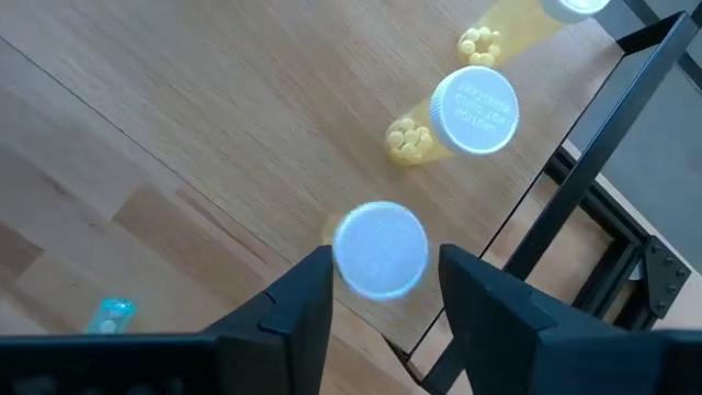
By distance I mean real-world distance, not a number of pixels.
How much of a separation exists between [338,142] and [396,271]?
77 millimetres

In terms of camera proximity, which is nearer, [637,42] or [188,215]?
[637,42]

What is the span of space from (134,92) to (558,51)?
0.201 meters

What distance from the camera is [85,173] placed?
0.262 meters

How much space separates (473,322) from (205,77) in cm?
13.5

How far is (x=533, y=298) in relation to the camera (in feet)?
0.230

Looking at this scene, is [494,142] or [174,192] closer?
[494,142]

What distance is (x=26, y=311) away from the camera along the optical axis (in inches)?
9.96

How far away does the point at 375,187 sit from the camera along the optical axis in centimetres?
16.1

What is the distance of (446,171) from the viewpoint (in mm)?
170

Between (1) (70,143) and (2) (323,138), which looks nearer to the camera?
(2) (323,138)

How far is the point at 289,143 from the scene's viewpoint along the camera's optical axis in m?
0.153

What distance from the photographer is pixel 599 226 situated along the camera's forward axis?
14.34 inches

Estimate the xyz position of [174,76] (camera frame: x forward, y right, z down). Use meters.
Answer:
(0.143, -0.074, -0.049)

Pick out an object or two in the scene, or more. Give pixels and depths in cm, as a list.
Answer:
- white bottle cap (473, 110): 10.3 cm

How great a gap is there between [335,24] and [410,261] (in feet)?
0.380

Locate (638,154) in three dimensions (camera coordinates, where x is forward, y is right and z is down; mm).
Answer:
(1402, 1116, -174)

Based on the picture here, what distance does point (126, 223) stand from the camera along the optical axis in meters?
0.268
